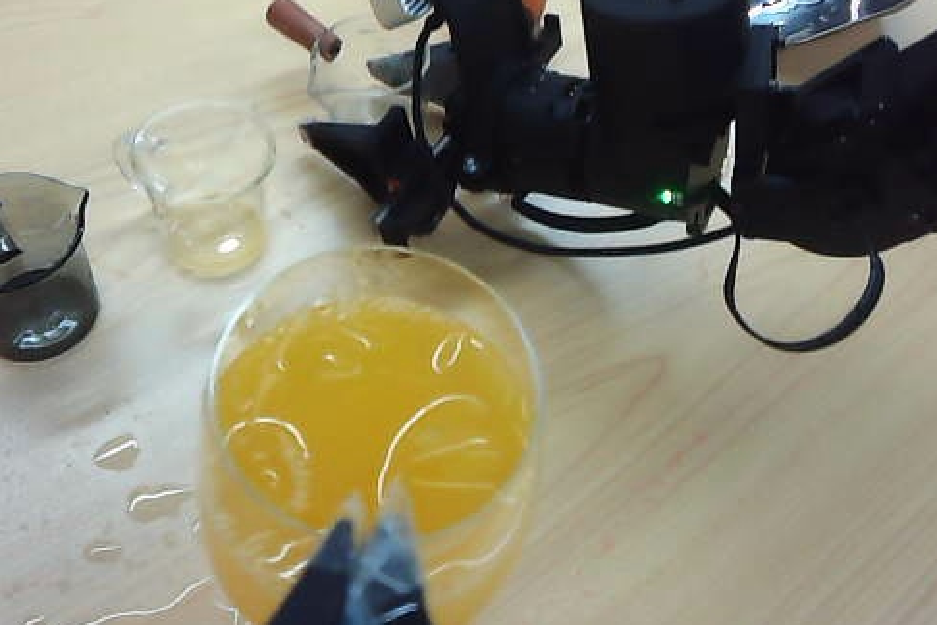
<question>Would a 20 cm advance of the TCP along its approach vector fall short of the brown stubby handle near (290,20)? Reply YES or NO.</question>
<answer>YES.</answer>
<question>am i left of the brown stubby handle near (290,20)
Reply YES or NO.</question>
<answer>NO.</answer>
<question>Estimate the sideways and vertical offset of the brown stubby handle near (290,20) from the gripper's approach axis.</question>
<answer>7.9 cm left, 6.2 cm down.</answer>
